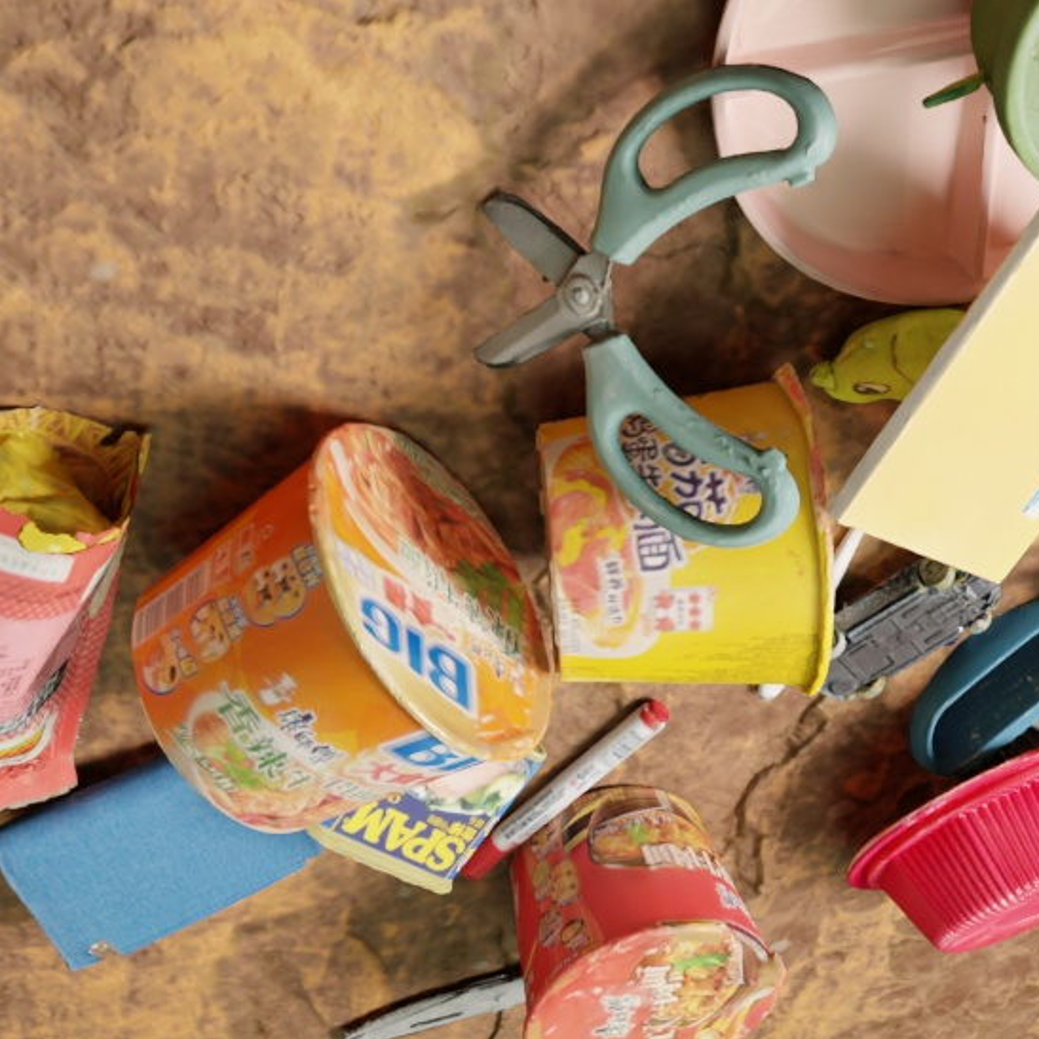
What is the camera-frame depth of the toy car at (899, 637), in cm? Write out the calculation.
Opposite edges: (821, 693), (998, 585)
Actual size parallel to the image plane ≈ 10.3 cm
Apparent size = √((998 − 821)² + (693 − 585)²) = 207 px
Focal length ≈ 1740 px
Distance from the camera = focal length × actual size / apparent size = 1740 × 10.3 / 207 = 86.6 cm
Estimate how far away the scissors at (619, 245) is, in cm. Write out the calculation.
Opposite edges: (725, 65), (725, 549)
Actual size parallel to the image plane ≈ 17.8 cm
Apparent size = 549 − 65 = 484 px
Distance from the camera = focal length × actual size / apparent size = 1740 × 17.8 / 484 = 64.0 cm
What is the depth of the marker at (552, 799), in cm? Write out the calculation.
Opposite edges: (462, 873), (664, 705)
Actual size parallel to the image plane ≈ 13.7 cm
Apparent size = √((664 − 462)² + (873 − 705)²) = 263 px
Distance from the camera = focal length × actual size / apparent size = 1740 × 13.7 / 263 = 90.6 cm
